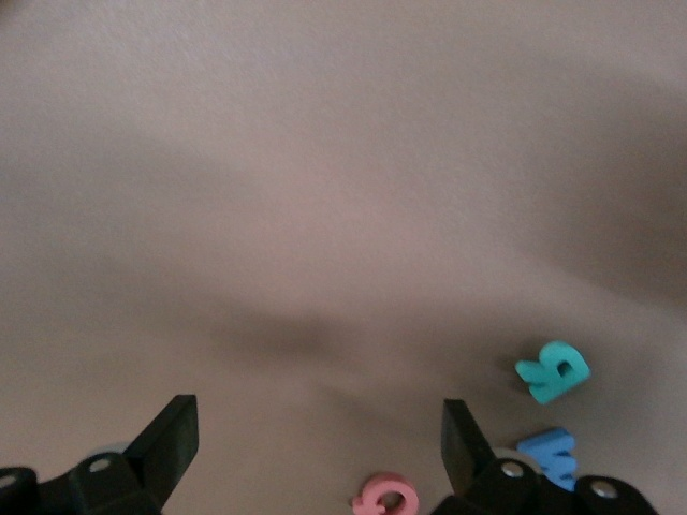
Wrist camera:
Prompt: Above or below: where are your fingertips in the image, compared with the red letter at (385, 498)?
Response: Above.

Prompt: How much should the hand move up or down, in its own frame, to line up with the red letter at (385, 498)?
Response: Down by 3.5 inches.

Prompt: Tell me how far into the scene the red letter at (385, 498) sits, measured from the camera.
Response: Around 9.9 inches.

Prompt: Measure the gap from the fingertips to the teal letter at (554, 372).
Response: Around 5.6 inches.

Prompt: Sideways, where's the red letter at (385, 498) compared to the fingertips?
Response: Right by 1.3 inches.

